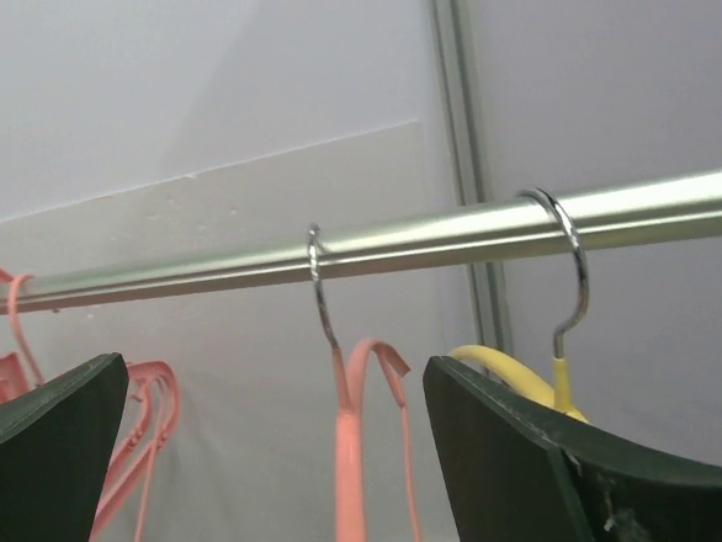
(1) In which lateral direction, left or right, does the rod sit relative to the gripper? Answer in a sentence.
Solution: With respect to the fingers, the rod is located on the right.
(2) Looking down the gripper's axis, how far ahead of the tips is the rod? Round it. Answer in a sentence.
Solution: Looking down the gripper's axis, the fingertips are behind the rod by 3 cm.
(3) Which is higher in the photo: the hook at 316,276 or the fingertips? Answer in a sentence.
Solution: The hook at 316,276 is higher in the photo.
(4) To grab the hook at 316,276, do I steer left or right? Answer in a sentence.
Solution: To center on the hook at 316,276, the arm must translate right.
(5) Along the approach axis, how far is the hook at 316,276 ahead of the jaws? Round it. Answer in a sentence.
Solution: The hook at 316,276 lies ahead of the gripper tips, along the gripper axis, by 6 cm.
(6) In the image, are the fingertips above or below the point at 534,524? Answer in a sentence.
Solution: In the image, the fingertips are above the point at 534,524.
